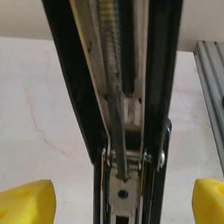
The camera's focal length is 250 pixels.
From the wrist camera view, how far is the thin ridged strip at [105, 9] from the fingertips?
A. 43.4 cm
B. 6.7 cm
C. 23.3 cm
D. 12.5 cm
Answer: B
